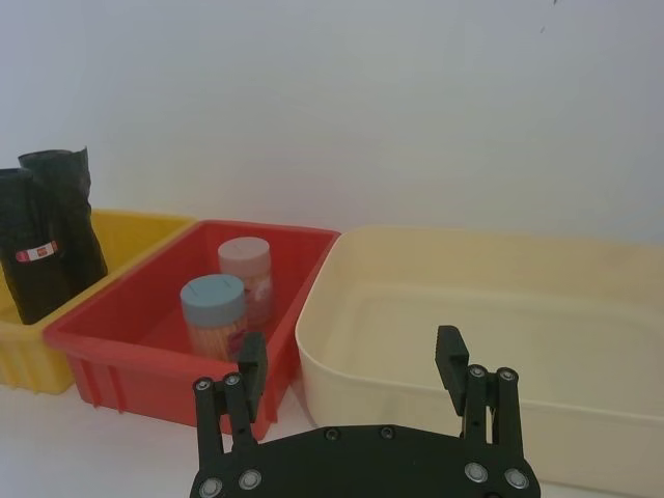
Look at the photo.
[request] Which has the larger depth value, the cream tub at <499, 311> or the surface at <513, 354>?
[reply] the cream tub at <499, 311>
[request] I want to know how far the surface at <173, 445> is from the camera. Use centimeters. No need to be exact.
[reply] 29 cm
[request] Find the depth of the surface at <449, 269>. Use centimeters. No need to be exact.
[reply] 47 cm
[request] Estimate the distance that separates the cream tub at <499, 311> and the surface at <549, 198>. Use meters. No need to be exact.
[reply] 0.15 m
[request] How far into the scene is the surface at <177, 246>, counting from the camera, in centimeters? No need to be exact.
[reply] 44 cm
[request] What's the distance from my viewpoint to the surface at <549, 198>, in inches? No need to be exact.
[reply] 19 in
